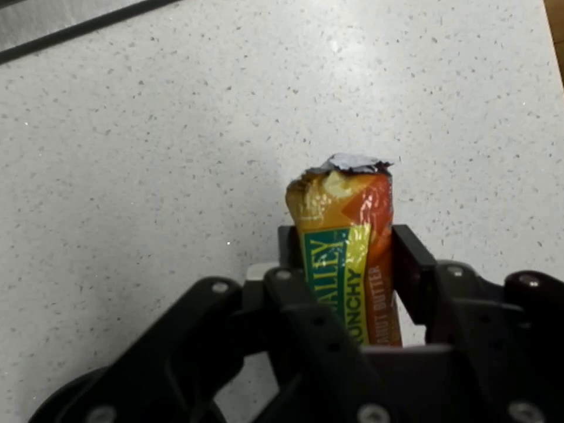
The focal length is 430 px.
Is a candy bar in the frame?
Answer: yes
